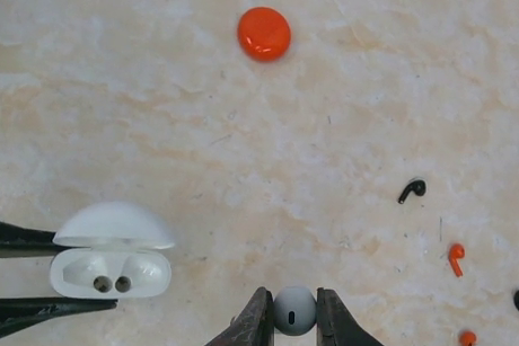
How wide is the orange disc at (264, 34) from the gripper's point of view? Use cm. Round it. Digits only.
5
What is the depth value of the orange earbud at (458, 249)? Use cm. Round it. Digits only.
43
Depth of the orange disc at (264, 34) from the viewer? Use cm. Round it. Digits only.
39
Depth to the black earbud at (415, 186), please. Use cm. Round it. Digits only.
43
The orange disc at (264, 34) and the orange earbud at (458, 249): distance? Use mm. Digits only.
271
